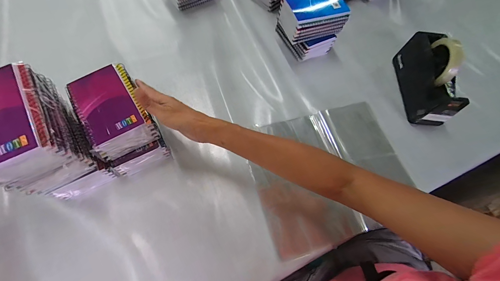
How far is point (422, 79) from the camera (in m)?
0.47
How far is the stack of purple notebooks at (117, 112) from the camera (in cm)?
40.4
